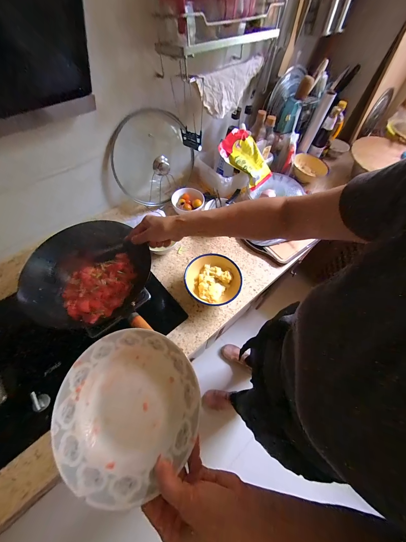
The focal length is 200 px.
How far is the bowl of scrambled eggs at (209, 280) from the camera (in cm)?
64.8
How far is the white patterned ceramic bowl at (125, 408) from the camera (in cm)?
28.1
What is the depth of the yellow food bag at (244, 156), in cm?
79.6
